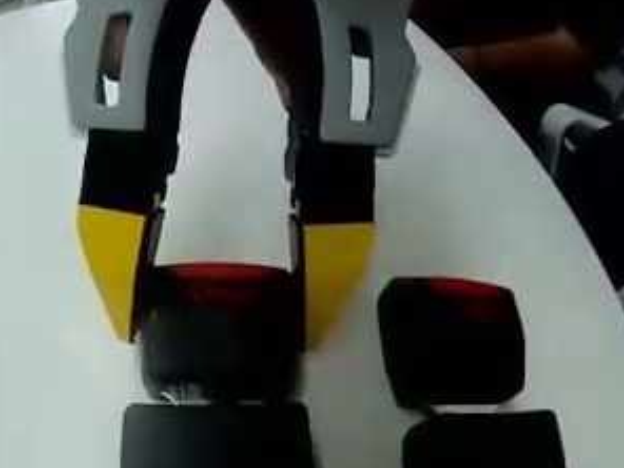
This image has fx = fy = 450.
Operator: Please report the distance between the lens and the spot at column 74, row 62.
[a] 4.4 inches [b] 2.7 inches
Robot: a
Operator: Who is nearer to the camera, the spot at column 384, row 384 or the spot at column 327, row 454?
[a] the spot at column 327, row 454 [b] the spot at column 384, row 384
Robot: a
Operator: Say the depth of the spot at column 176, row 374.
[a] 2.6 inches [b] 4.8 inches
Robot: b
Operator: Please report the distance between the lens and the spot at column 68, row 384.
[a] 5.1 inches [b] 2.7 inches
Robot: a
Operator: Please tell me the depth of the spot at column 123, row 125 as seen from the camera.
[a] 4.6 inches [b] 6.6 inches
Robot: a
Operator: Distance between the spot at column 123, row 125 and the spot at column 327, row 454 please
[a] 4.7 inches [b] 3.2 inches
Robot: a
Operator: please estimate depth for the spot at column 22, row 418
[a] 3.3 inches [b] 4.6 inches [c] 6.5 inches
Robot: b
